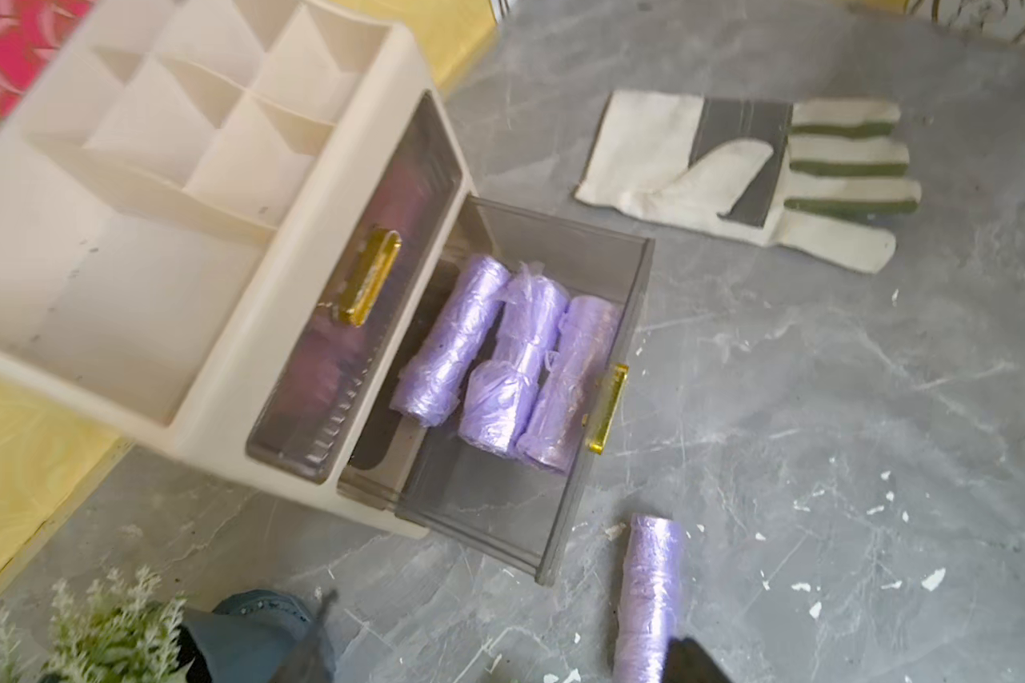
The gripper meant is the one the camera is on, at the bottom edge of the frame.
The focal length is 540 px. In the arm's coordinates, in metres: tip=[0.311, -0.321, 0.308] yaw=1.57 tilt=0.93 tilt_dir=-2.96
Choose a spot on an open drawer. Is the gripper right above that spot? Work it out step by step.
Open drawer: pixel (554, 231)
Where the gripper would land: (596, 639)
Error right in the image ≈ 0.002 m
Error up in the image ≈ 0.207 m
Image right, in the arm's axes = (cos(yaw), sin(yaw)) = (cos(1.57), sin(1.57)) = (0.001, 1.000)
Image up, in the arm's axes = (-sin(yaw), cos(yaw)) = (-1.000, 0.001)
Move = error right * image right + error up * image up = 0.002 * (0.001, 1.000) + 0.207 * (-1.000, 0.001) = (-0.207, 0.002) m
Goal = tip + move = (0.311, -0.321) + (-0.207, 0.002) = (0.104, -0.319) m
Length of the move = sqrt((-0.207)^2 + 0.002^2) = 0.207 m
Lined up (within 0.02 m)? 0.207 >= 0.02, so no
